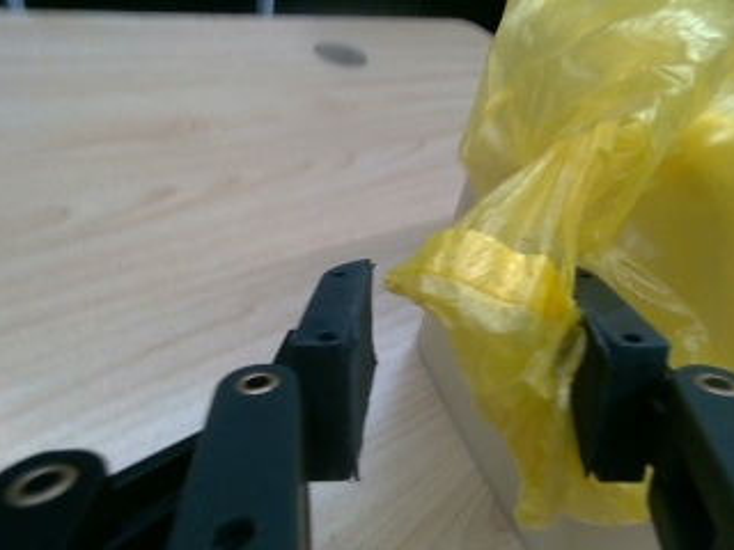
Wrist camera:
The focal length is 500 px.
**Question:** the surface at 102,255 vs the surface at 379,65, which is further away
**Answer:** The surface at 379,65.

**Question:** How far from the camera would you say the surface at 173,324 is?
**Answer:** 212 millimetres.

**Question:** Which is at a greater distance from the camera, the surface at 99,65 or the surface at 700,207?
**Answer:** The surface at 99,65.

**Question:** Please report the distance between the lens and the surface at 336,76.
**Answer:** 421 millimetres.

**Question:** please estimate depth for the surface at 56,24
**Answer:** 380 millimetres.

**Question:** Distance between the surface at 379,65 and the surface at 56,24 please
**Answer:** 252 millimetres.

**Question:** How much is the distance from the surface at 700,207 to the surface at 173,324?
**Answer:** 192 millimetres.

